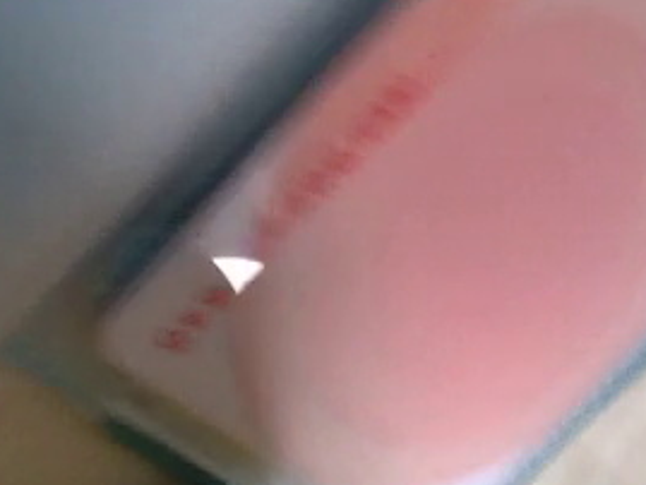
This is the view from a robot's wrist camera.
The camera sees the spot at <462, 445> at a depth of 119 mm.
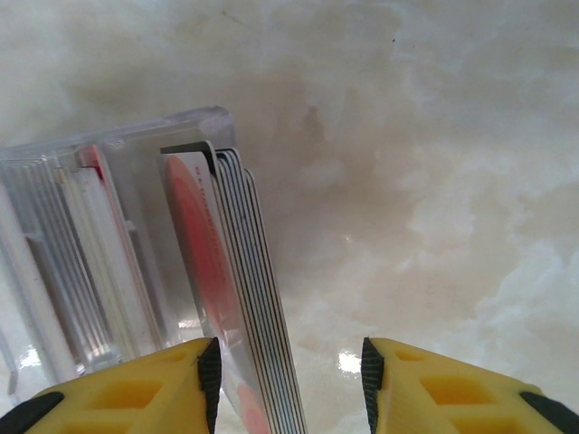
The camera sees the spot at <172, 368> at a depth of 73 mm.
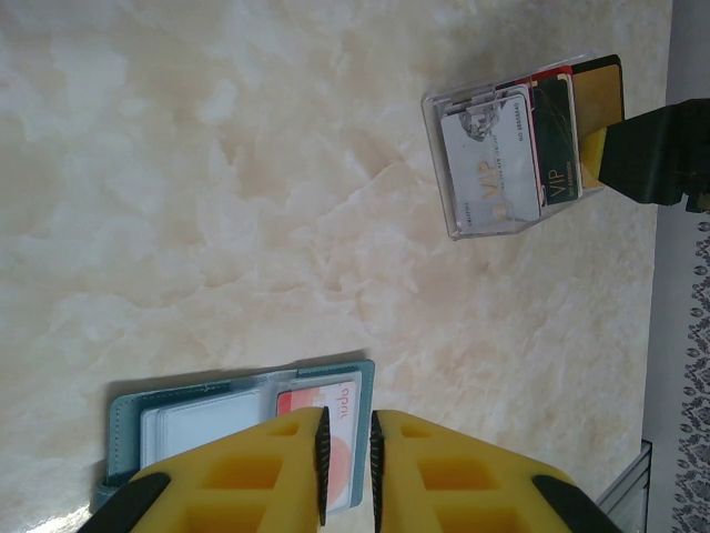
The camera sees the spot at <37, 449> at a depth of 188 mm.
